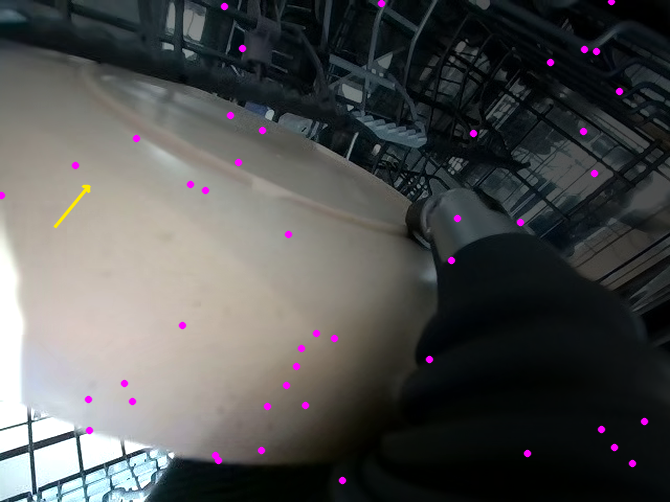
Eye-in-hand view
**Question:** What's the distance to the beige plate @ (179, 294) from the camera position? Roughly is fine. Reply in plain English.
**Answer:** Along the camera's viewing axis, the beige plate @ (179, 294) is 6 cm out.

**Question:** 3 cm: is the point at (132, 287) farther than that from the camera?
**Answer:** Yes.

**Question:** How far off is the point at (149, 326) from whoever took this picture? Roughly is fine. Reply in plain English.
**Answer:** The camera is separated from the point at (149, 326) by 6 cm.

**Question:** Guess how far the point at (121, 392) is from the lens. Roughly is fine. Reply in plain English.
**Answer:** The depth of the point at (121, 392) is 6 cm.

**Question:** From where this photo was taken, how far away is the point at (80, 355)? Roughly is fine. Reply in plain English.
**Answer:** The point at (80, 355) appears at a camera distance of 6 cm.

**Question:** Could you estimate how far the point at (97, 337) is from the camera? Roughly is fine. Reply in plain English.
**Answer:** From where the picture was taken, the point at (97, 337) is about 6 cm away.

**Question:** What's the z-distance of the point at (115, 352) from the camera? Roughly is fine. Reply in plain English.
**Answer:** The depth of the point at (115, 352) is 6 cm.

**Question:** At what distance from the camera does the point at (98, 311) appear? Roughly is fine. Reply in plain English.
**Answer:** The depth of the point at (98, 311) is 6 cm.

